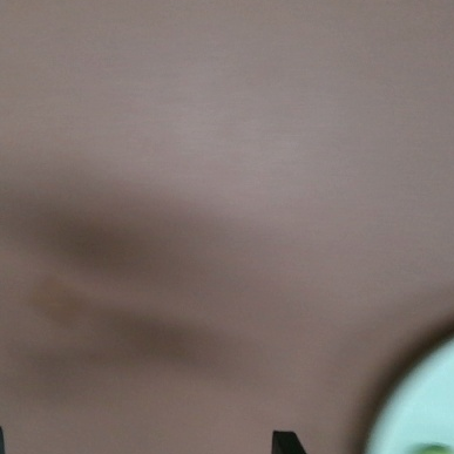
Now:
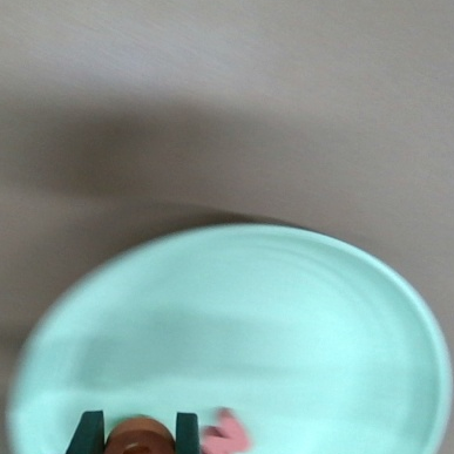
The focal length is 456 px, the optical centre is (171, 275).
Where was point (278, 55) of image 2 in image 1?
out of view
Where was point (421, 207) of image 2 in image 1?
out of view
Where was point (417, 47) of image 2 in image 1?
out of view
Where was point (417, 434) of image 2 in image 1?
out of view
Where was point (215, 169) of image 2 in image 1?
out of view
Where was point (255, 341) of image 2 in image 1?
out of view
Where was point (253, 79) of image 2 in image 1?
out of view
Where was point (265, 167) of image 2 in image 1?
out of view
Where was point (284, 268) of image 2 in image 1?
out of view
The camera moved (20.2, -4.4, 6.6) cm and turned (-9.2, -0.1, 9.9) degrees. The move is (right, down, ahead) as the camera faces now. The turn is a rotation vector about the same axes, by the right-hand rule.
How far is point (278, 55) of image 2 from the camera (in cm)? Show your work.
In image 1: out of view, so can't triangulate
Estimated depth ≈ 17.3 cm
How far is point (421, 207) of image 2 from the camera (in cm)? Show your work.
In image 1: out of view, so can't triangulate
Estimated depth ≈ 19.9 cm
